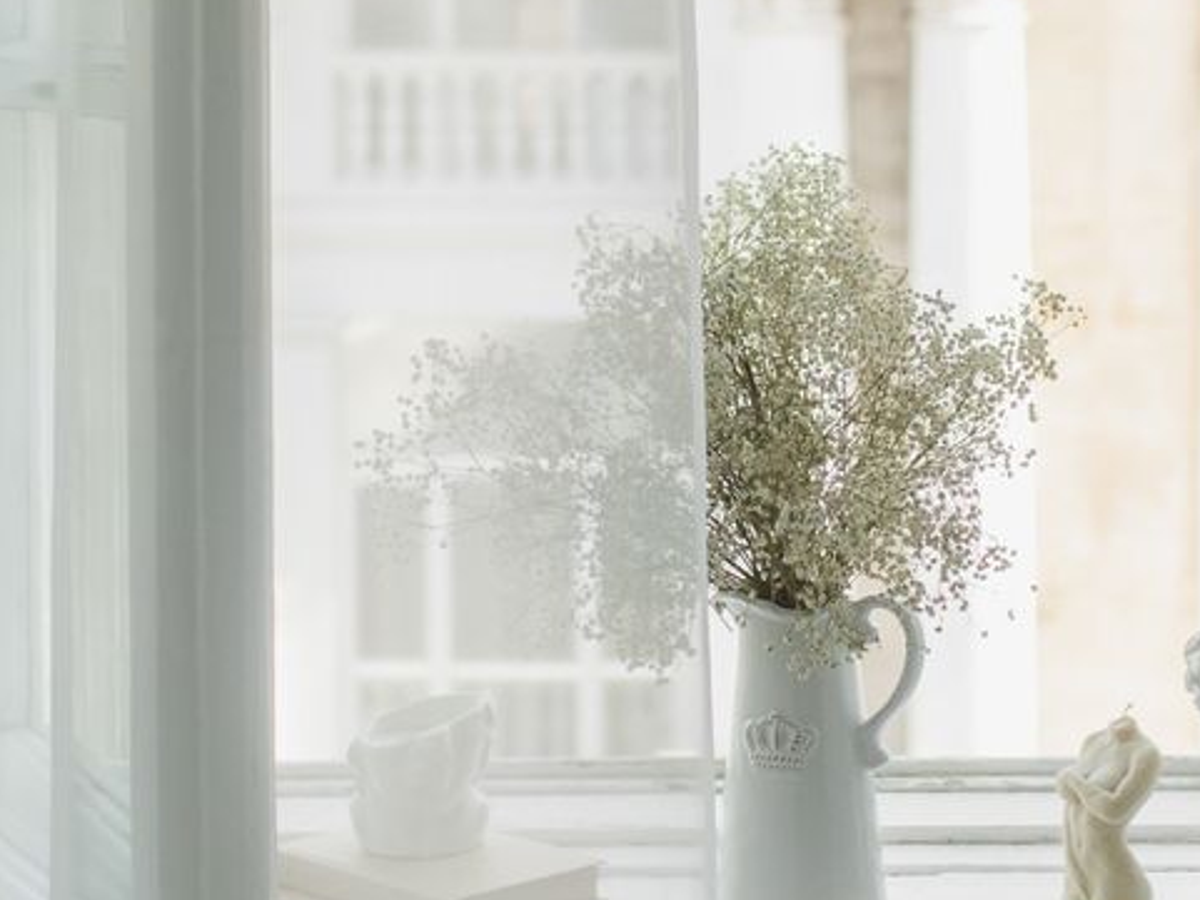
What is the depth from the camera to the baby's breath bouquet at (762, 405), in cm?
119.7
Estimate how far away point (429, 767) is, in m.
1.002
